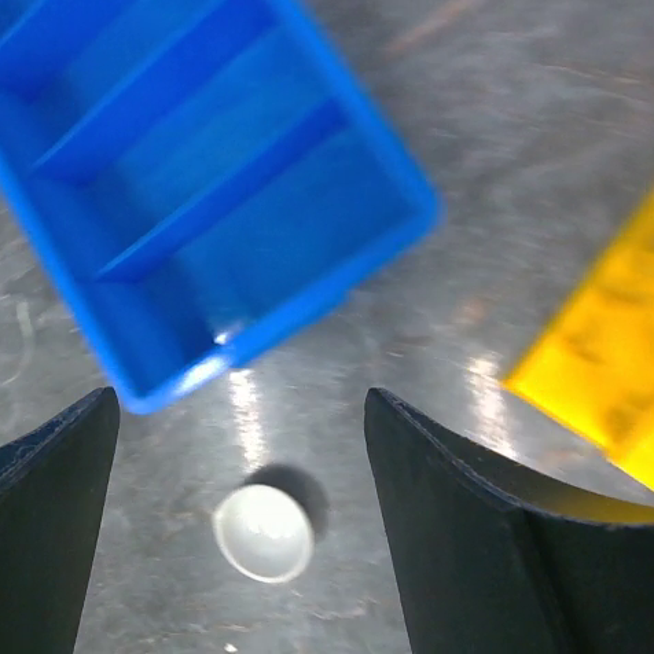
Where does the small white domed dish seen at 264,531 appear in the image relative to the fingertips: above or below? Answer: below
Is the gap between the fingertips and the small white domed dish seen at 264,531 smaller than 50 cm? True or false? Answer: true
